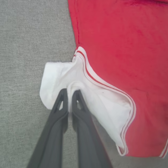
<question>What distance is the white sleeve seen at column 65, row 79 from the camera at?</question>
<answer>About 16 centimeters</answer>
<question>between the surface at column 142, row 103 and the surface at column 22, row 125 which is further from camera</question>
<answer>The surface at column 142, row 103</answer>
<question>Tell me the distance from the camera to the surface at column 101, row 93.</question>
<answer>About 17 centimeters</answer>
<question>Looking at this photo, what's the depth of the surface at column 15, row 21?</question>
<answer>About 18 centimeters</answer>
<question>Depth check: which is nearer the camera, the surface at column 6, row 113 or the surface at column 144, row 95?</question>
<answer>The surface at column 6, row 113</answer>
